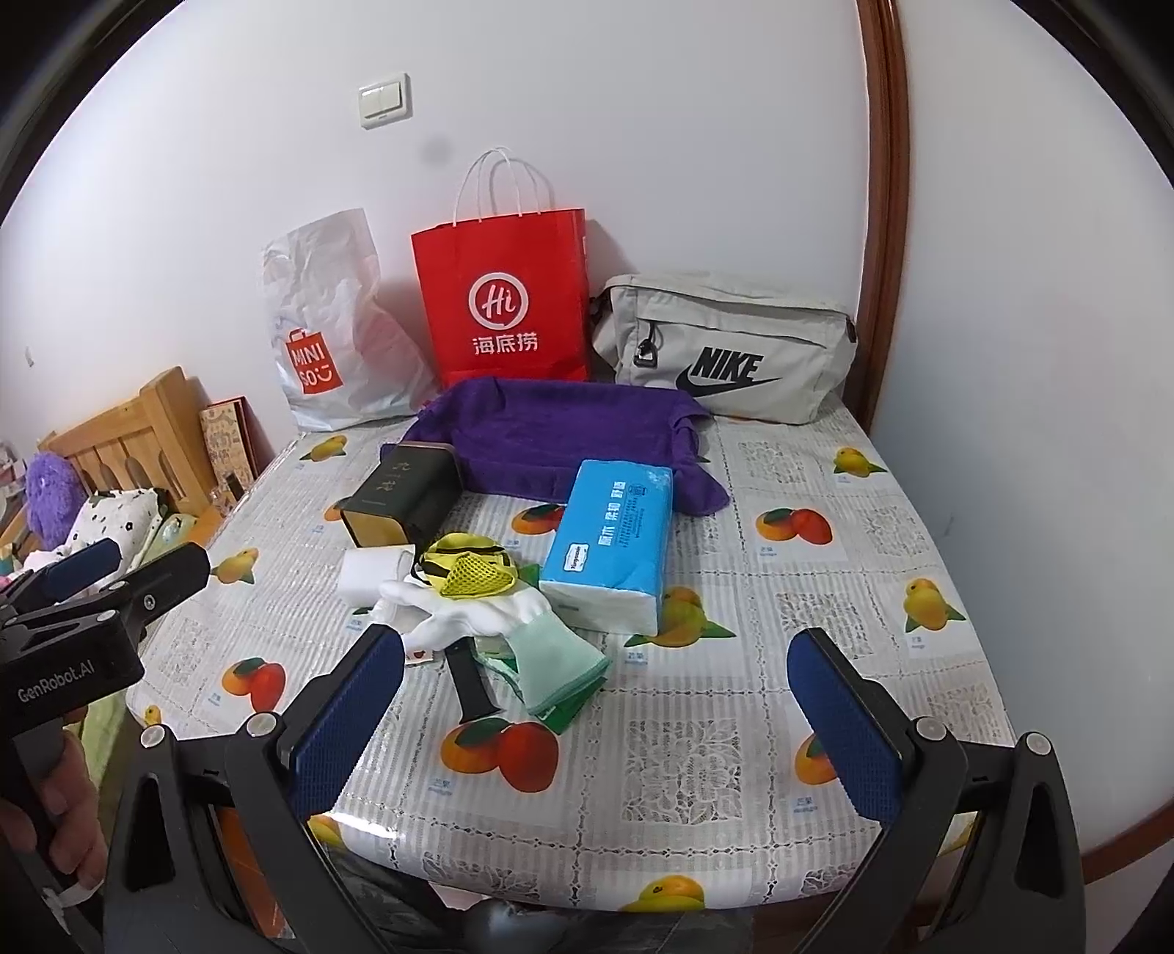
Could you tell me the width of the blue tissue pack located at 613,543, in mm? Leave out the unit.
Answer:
89
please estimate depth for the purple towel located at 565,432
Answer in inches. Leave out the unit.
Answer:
23.0
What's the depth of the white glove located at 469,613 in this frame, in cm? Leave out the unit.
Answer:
29.9
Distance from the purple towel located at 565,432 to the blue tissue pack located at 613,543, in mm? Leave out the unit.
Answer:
271
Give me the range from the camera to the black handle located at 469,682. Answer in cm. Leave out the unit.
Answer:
30.9
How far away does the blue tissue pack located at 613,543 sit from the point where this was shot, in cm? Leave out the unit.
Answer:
34.6
